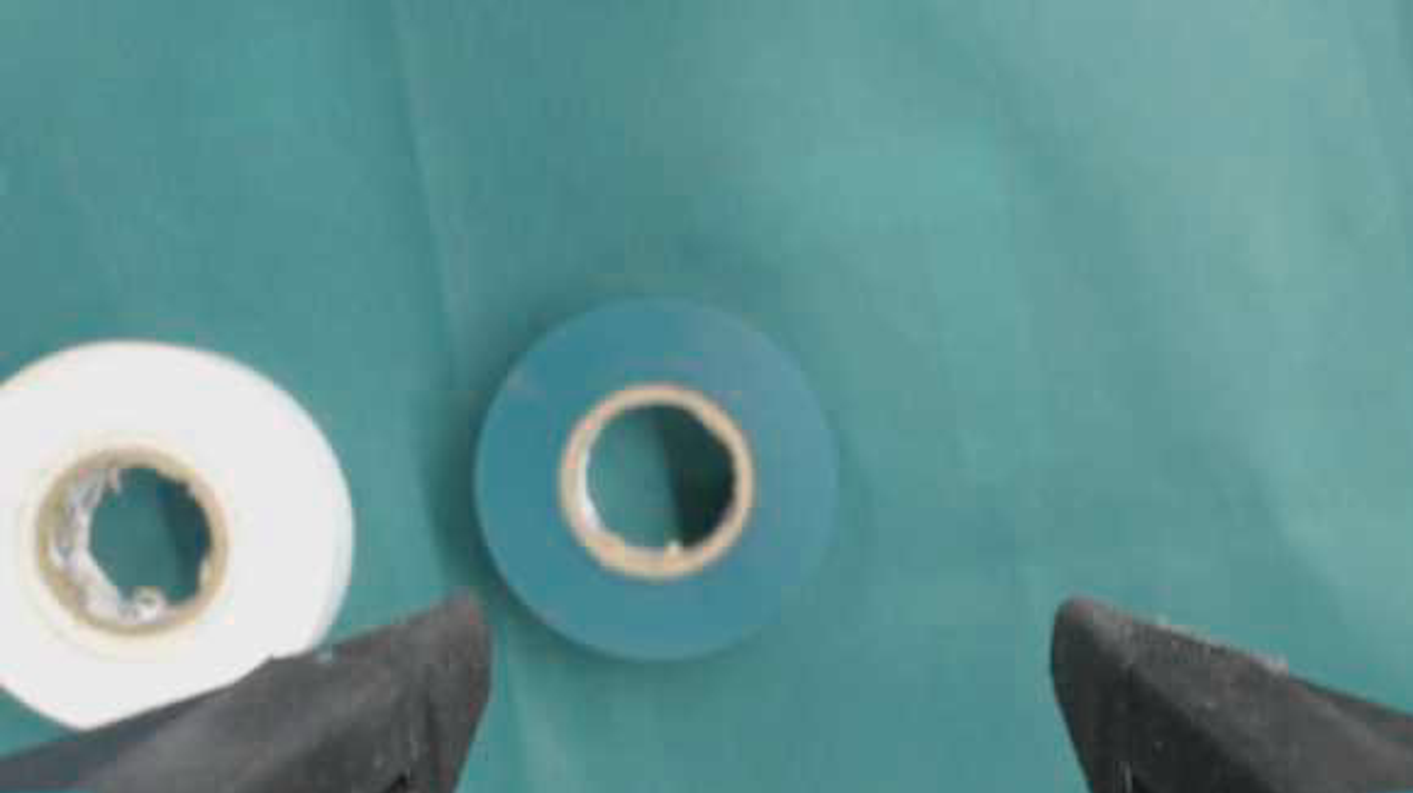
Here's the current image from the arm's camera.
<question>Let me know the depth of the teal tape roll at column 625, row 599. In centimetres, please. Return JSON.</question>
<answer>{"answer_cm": 31.0}</answer>
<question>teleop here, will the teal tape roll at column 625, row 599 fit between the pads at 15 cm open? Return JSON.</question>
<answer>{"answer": true}</answer>
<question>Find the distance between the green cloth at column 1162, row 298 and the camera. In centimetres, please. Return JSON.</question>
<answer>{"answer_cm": 32.4}</answer>
